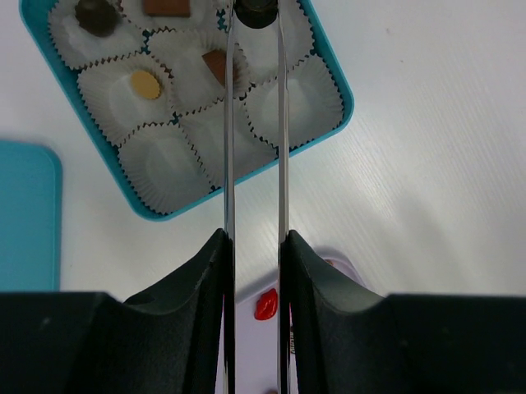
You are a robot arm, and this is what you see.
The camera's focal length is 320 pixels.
**How far in front of the tool tip does the chocolate at (x=97, y=16) sit along the gripper's axis, ignoring sideways offset?**
7.3 in

**sideways move needed to align with the teal lid?**
8.0 in left

**Is the chocolate at (x=97, y=16) on the left or right of the gripper as seen in the photo?**
Left

